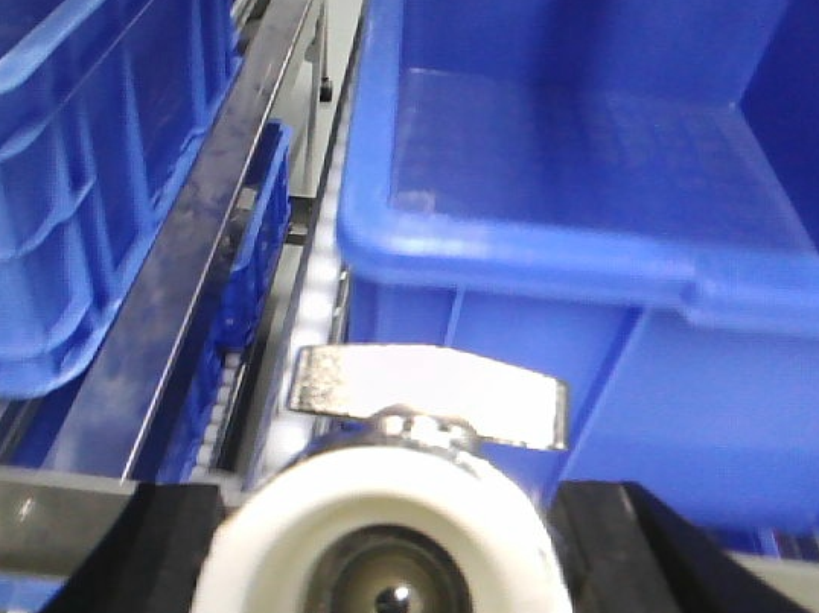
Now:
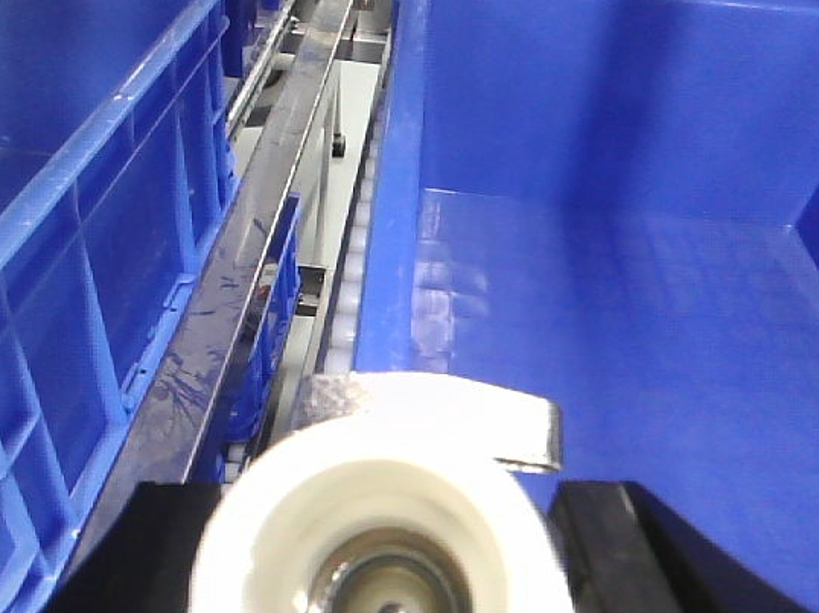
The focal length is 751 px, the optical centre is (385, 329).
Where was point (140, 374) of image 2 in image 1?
[163, 199]
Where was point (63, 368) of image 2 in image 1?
[109, 154]
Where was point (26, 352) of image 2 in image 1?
[88, 118]
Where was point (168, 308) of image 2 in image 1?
[183, 152]
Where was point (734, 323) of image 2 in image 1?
[681, 177]
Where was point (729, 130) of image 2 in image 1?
[680, 12]
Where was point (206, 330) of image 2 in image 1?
[218, 168]
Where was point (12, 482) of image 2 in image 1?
[75, 229]
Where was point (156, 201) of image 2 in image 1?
[175, 44]
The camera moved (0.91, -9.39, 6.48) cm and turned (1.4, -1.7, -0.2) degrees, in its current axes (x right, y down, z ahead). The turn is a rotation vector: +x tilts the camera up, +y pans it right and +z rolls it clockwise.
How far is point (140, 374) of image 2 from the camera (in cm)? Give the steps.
Same point in image 1: (163, 199)
Lens distortion: small
With the camera's turn undone = (163, 199) rotated by (-1.4, 1.7, 0.2) degrees = (188, 218)
Parallax in y = 218 - 374 = -156 px
Pixels from centre = 218 - 329 = -111 px
Depth = (focal length * move down - pixels from centre * move ahead) / parallax = (751 * (-9.39) - (-111) * 6.48) / (-156) = (-7051.89 - (-719.28)) / (-156) = -6332.61 / (-156) = 40.6 cm
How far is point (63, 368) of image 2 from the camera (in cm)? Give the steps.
Same point in image 1: (109, 154)
Lens distortion: small
With the camera's turn undone = (109, 154) rotated by (-1.4, 1.7, 0.2) degrees = (136, 174)
Parallax in y = 174 - 368 = -194 px
Pixels from centre = 174 - 329 = -155 px
Depth = (focal length * move down - pixels from centre * move ahead) / parallax = (751 * (-9.39) - (-155) * 6.48) / (-194) = (-7051.89 - (-1004.4)) / (-194) = -6047.49 / (-194) = 31.2 cm
